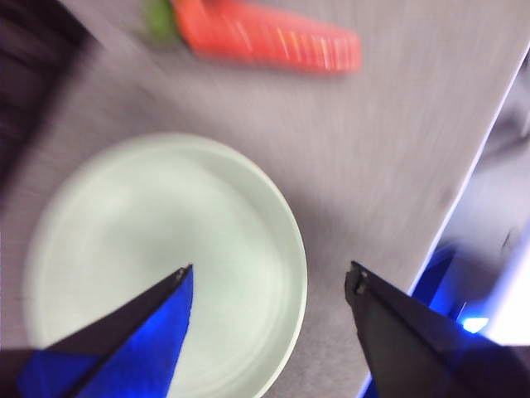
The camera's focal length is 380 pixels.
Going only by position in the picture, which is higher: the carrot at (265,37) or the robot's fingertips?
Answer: The carrot at (265,37) is higher in the picture.
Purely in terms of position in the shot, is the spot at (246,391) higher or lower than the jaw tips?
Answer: In the shot, the spot at (246,391) appears lower than the jaw tips.
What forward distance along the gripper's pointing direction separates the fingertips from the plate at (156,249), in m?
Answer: The forward distance from the fingertips along the gripper's pointing direction to the plate at (156,249) is 0.141 metres.
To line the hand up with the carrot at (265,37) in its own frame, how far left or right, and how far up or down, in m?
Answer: The in-plane displacement from the gripper axis to the carrot at (265,37) amounts to 0.004 metres to the left and 0.086 metres up.
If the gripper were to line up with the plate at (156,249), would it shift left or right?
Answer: The lateral correction needed for the plate at (156,249) is to the left.
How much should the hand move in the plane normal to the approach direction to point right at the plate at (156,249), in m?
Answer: To center the plate at (156,249) on the tool axis, the gripper moves 0.087 metres to the left and 0.064 metres down.
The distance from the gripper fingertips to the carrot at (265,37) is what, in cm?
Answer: The carrot at (265,37) lies roughly 21.2 centimetres from the fingertips.
